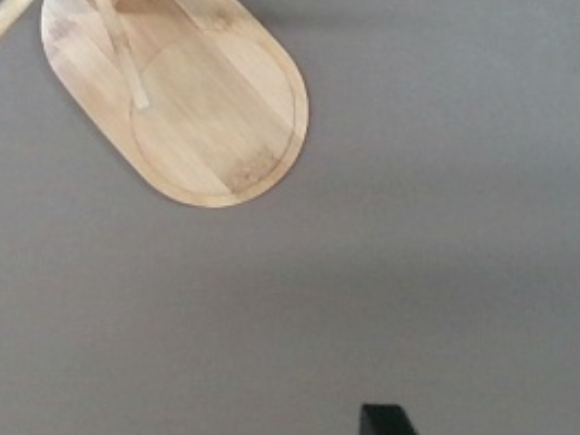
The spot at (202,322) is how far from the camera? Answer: 0.638 metres
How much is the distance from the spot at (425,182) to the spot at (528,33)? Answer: 0.135 metres
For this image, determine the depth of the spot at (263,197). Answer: 0.633 metres
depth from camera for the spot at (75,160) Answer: 0.604 metres
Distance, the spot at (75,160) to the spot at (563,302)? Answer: 0.383 metres
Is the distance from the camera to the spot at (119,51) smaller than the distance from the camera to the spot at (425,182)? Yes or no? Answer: Yes
